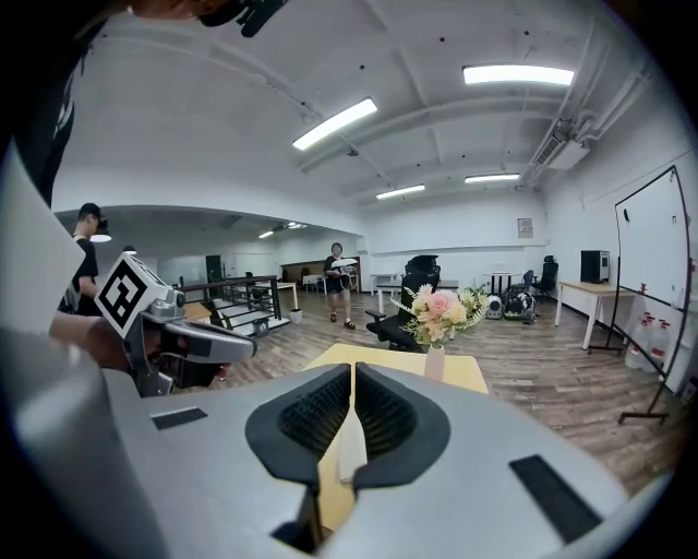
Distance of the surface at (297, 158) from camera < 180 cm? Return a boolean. false
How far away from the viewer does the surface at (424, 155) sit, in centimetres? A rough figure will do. It's roughly 305 cm from the lens.
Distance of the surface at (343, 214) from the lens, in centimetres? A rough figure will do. Around 461 cm.
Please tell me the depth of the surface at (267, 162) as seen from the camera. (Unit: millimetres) The depth is 2539 mm.
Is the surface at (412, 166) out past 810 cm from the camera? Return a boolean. false
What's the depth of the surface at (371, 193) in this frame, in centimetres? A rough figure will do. I'd say 444 cm.
